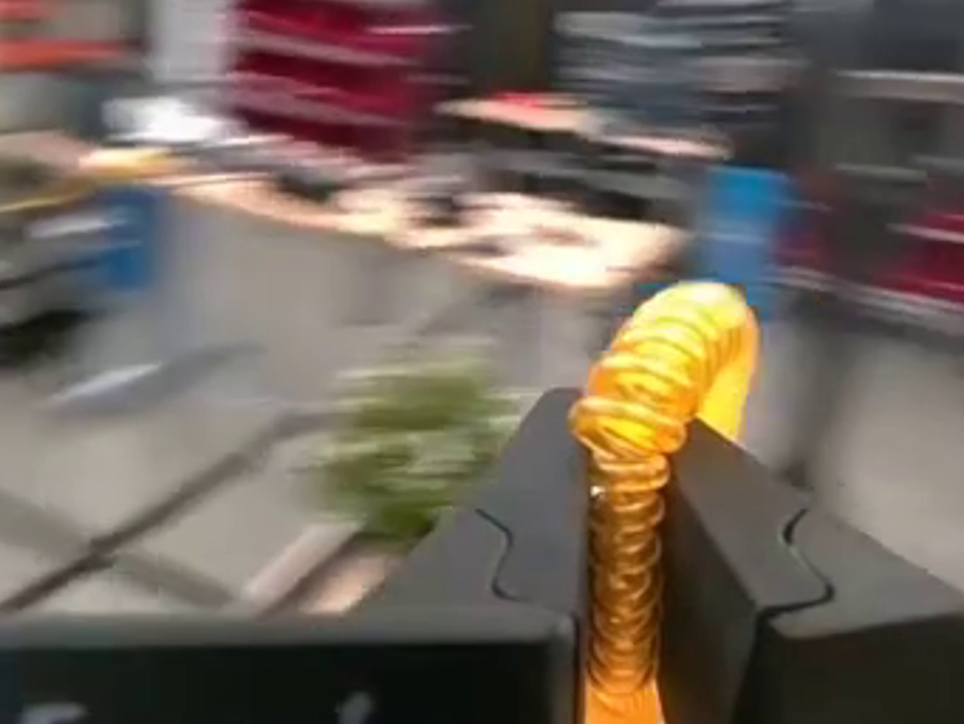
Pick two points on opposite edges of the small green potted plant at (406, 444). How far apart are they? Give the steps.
Actual size ≈ 16.0 cm
Edges: (351, 516), (472, 359)
Size in pixels = √((472 - 351)² + (516 - 359)²) = 198 px
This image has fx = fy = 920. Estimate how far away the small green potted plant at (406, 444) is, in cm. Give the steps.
Depth = focal length · actual size / size in pixels = 920 · 16.0 / 198 = 74.3 cm
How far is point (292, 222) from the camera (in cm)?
225.3
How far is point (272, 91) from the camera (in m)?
3.552
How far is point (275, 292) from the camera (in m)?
3.964
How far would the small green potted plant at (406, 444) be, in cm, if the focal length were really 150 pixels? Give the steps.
Depth = focal length · actual size / size in pixels = 150 · 16.0 / 198 = 12.1 cm
